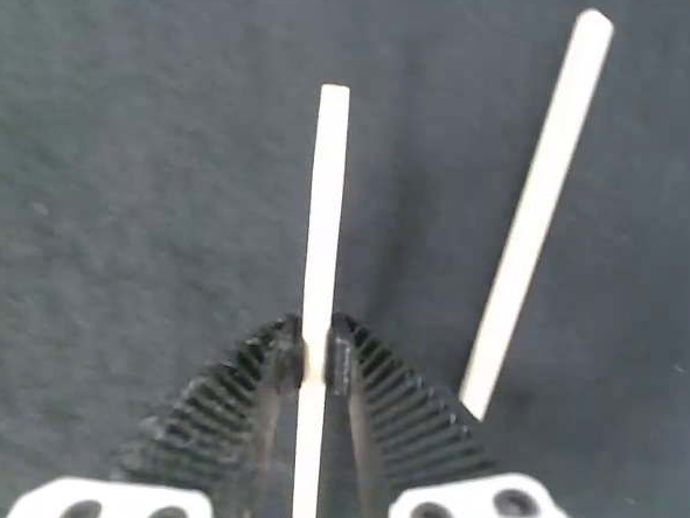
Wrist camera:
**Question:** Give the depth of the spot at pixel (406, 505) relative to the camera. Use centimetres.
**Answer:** approx. 7.6 cm

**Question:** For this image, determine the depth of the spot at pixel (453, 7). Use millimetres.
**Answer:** approx. 120 mm

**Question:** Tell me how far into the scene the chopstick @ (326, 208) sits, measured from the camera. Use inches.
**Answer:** approx. 4.4 in

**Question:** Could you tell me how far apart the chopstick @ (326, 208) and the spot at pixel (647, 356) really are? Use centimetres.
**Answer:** approx. 10.6 cm

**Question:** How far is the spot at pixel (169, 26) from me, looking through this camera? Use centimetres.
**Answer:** approx. 11.9 cm

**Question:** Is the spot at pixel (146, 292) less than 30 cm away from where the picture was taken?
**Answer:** yes

